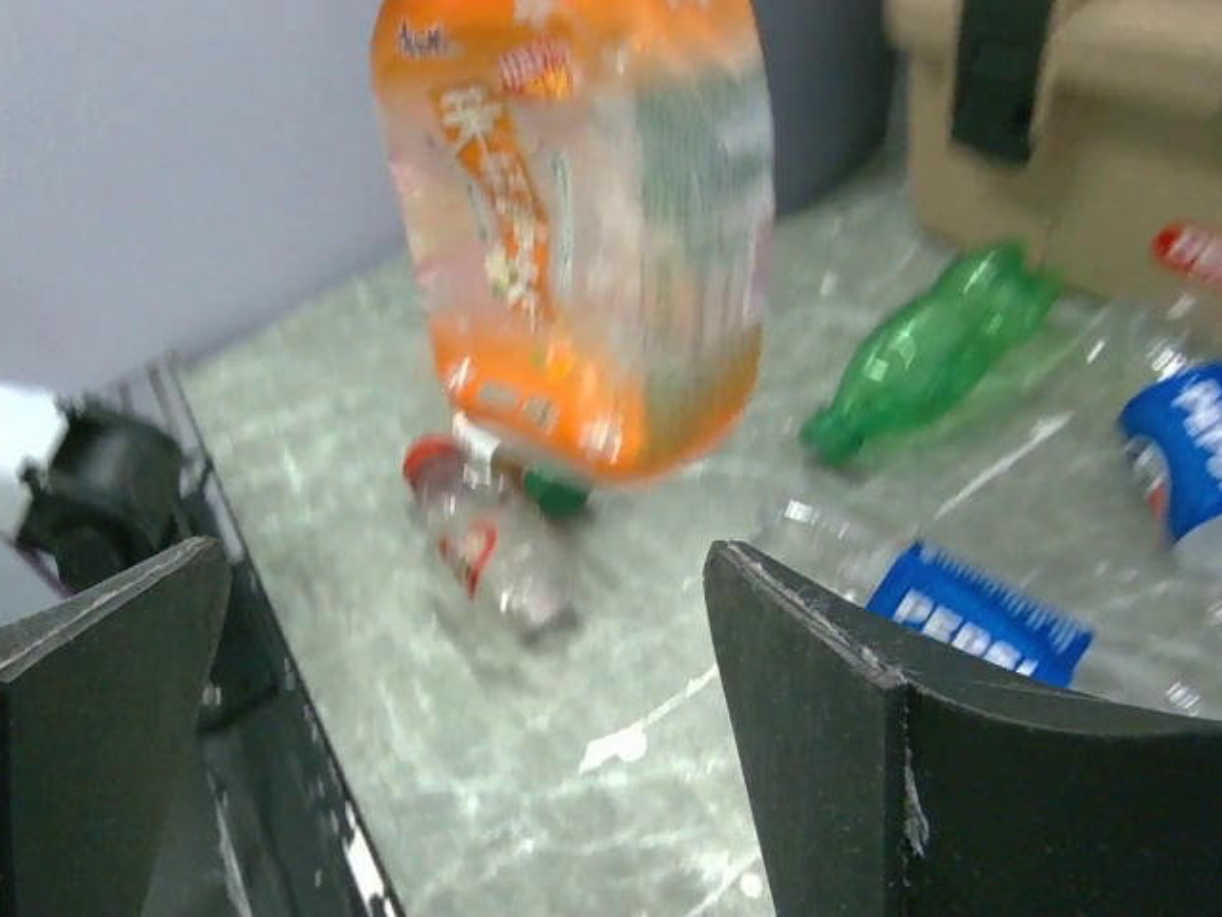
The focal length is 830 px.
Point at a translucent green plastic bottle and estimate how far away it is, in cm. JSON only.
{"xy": [930, 352], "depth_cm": 44.3}
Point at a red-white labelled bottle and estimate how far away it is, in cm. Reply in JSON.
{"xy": [503, 553], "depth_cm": 42.1}
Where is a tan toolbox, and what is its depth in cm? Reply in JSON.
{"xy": [1098, 106], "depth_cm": 41.2}
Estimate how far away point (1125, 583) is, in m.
0.38
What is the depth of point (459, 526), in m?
0.45
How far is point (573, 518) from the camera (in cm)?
49.9
